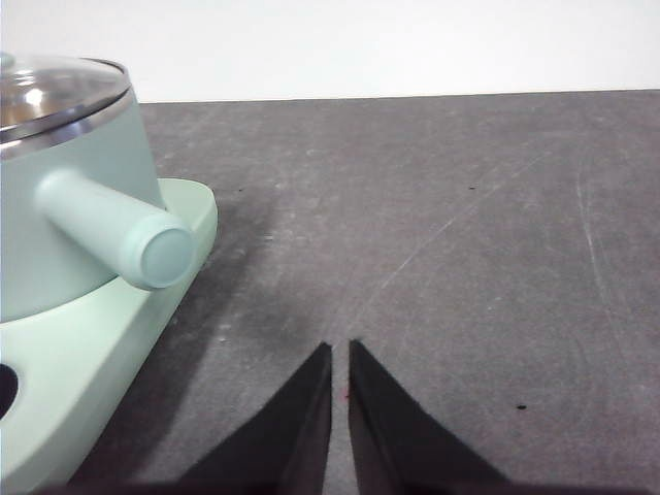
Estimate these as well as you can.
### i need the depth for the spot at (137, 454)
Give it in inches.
Around 9.1 inches.

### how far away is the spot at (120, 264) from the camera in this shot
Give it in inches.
Somewhere near 6.8 inches.

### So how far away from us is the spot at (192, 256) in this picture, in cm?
The camera is 19.0 centimeters from the spot at (192, 256).

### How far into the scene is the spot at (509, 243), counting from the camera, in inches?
14.3 inches.

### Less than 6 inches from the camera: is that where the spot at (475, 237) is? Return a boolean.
False

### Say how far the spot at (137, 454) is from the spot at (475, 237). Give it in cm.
I get 27.5 centimeters.

